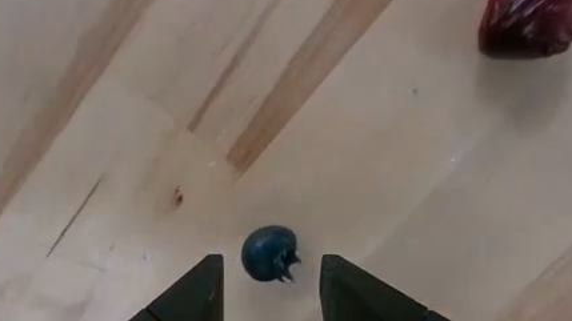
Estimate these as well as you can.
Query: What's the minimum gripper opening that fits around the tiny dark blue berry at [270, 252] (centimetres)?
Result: That'd be about 1.5 centimetres.
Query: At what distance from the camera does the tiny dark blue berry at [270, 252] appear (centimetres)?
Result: Estimated at 11.2 centimetres.
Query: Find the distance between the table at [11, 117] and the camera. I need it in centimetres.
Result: Somewhere near 10.7 centimetres.
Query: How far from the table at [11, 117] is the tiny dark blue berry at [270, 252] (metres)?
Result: Close to 0.073 metres.
